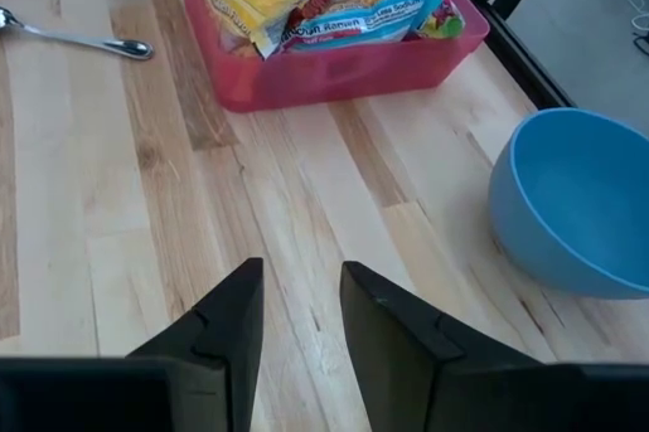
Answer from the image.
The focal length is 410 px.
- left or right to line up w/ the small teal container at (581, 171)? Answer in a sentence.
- For alignment with the small teal container, the direction of travel is right.
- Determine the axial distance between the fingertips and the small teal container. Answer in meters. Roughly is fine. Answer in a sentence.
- The axial distance from the jaws to the small teal container is 0.23 meters.
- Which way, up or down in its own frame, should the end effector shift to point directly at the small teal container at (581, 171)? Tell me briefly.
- It's down in the gripper's frame.
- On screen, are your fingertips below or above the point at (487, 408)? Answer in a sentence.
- In the picture, the fingertips are above the point at (487, 408).
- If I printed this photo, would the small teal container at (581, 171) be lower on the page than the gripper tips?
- No.
